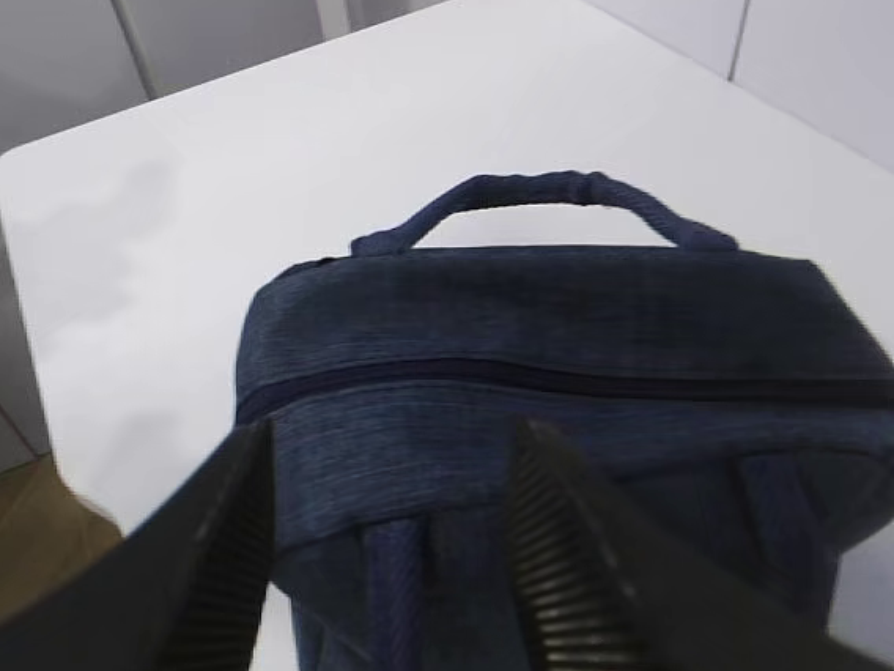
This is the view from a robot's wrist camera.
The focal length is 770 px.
(1) Estimate how much forward motion is left before the fingertips come level with the bag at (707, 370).
1. 4.7 in
2. 2.3 in
Solution: 1
(2) Forward gap along the approach axis between gripper tips and the thick blue handle?
1. 9.3 in
2. 17.5 in
Solution: 1
(3) Tell me whether the bag sits left of the fingers.
1. Yes
2. No
Solution: 2
(4) What left-right shift would put the TCP in line with the thick blue handle?
1. 3.4 in to the right
2. 3.4 in to the left
Solution: 1
